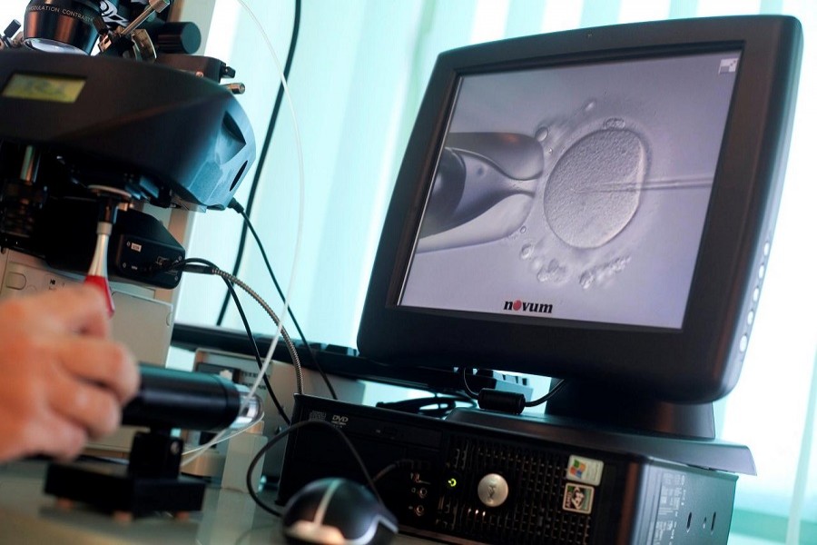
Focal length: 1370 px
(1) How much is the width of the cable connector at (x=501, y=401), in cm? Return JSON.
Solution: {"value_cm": 1.8}
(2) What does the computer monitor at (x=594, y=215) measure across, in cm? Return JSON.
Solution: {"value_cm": 36.3}
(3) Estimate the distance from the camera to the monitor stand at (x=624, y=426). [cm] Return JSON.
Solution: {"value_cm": 116.8}
